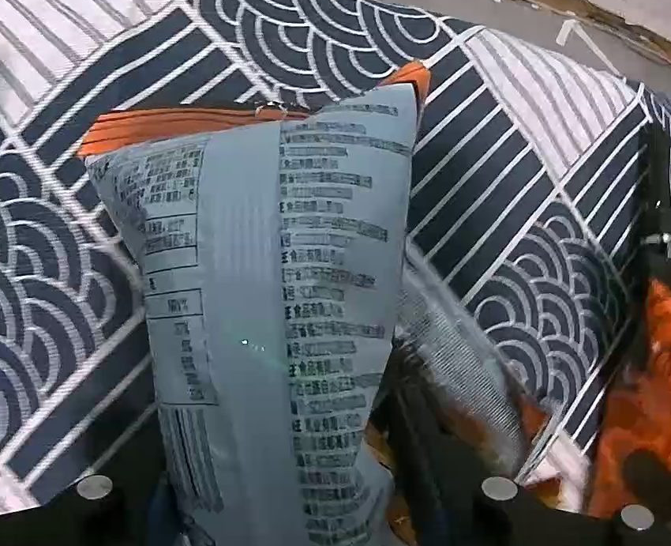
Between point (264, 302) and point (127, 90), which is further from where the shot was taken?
point (127, 90)
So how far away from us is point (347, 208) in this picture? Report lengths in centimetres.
8.3 cm
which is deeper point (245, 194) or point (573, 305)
point (573, 305)
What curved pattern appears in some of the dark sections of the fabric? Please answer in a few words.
Overlapping concentric arcs, resembling waves or scales.
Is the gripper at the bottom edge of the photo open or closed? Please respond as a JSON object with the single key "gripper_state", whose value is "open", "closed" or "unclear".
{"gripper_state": "open"}
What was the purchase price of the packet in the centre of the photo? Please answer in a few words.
The photo cannot show this.
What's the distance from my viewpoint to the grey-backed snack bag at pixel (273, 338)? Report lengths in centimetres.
7.9 cm
